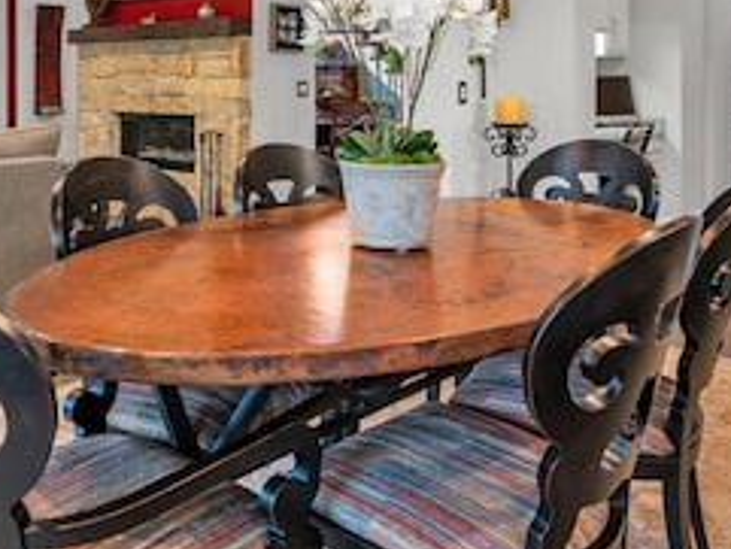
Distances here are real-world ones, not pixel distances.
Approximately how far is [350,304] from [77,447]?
0.52 meters

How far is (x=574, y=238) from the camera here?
1.94m

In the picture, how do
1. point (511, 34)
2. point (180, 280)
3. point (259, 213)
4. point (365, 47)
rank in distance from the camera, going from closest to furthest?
point (180, 280)
point (365, 47)
point (259, 213)
point (511, 34)

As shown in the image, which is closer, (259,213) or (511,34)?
(259,213)

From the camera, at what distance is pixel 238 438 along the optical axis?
156 cm

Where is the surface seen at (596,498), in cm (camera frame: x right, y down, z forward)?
(30, 29, 126)

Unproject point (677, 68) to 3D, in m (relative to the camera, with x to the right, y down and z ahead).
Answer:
(2.00, -1.36, 5.77)

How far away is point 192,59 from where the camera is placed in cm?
565

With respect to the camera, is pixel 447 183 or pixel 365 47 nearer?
pixel 365 47

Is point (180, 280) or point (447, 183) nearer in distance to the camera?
point (180, 280)

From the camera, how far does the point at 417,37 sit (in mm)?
1702

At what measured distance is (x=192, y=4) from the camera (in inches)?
226

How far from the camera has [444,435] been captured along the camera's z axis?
1.54 m

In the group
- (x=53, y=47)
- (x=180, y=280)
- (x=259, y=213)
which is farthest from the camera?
(x=53, y=47)

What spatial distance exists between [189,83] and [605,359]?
496 centimetres

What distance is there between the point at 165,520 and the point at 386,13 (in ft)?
3.26

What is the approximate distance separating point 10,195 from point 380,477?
279 cm

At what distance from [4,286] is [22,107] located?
4.27 metres

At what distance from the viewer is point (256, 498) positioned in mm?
1322

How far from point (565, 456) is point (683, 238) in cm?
32

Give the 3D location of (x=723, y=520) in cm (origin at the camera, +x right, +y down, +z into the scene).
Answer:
(84, 57, 230)

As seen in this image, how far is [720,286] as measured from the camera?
1.73 meters

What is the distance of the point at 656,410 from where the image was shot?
1.82m
